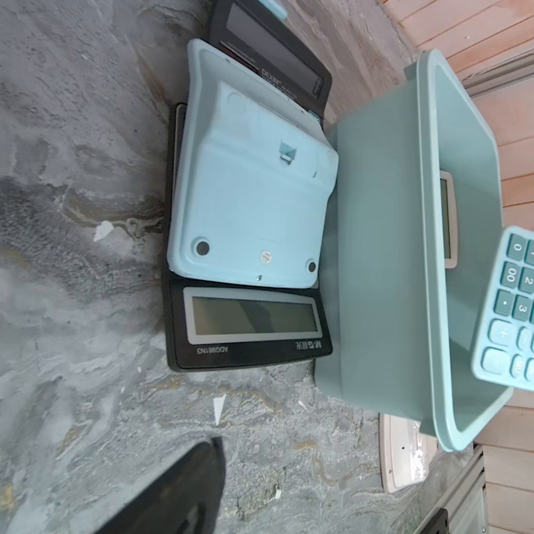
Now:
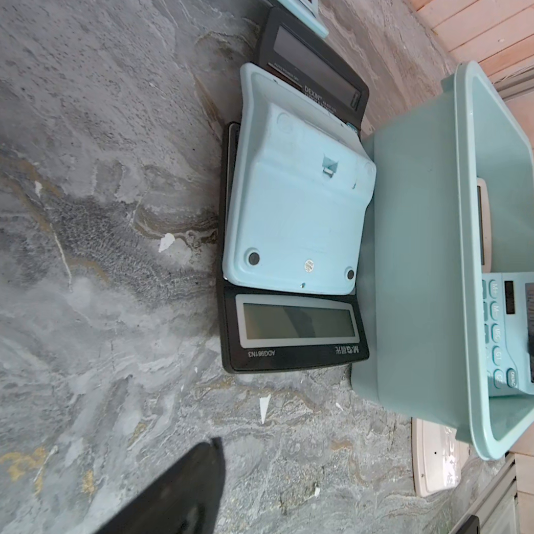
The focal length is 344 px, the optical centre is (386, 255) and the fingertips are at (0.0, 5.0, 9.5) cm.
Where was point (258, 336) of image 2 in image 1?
[209, 332]
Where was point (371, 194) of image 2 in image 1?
[333, 184]
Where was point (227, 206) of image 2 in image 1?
[172, 191]
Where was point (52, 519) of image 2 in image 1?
out of view
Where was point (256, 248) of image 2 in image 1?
[205, 237]
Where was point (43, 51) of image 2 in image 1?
out of view
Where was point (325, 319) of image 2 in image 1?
[284, 314]
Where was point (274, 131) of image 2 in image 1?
[224, 111]
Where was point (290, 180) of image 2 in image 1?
[243, 166]
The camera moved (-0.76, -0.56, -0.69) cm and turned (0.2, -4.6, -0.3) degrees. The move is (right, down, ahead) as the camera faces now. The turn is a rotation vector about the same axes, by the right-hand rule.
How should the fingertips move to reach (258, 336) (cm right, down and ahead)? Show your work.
In image 1: (209, 332)
Lens distortion: small
Without the rotation = (209, 332) rotated by (-0.2, 4.6, 0.3) degrees = (242, 330)
Disparity in x = 242 - 258 = -16 px
Pixels from centre = 242 - 386 = -144 px
Depth = (focal length * move right - pixels from centre * move ahead) / disparity = (344 * (-0.76) - (-144) * (-0.69)) / (-16) = (-261.44 - 99.36) / (-16) = -360.8 / (-16) = 22.6 cm
Right of the camera ≈ -8.3 cm
Down from the camera ≈ 4.9 cm
From the fingertips = (right, down, depth) - fingertips = (-8.3, 4.9, 22.6) - (0.0, 5.0, 9.5) = (-8.3, -0.1, 13.1) cm
Would closing now pinch that exact spot? no
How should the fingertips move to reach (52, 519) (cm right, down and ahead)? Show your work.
In image 1: out of view, so can't triangulate
Depth by eye ≈ 16.3 cm
Right of the camera ≈ -15.9 cm
Down from the camera ≈ 11.7 cm
From the fingertips = (right, down, depth) - fingertips = (-15.9, 11.7, 16.3) - (0.0, 5.0, 9.5) = (-15.9, 6.7, 6.8) cm
Would closing now pinch that exact spot? no
